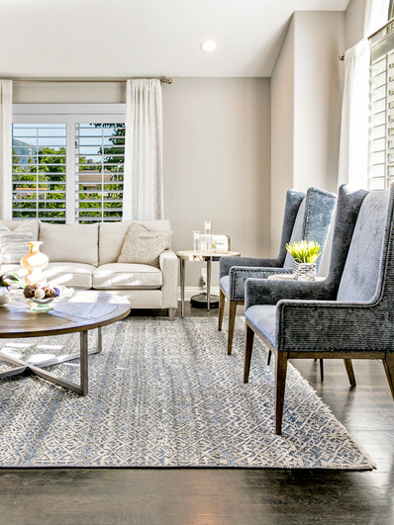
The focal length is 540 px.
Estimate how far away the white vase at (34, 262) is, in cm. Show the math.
Edges: (31, 241), (38, 283)
Physical size ≈ 24.5 cm
Size in pixels = √((38 - 31)² + (283 - 241)²) = 43 px
Depth = focal length × physical size / size in pixels = 540 × 24.5 / 43 = 307.7 cm
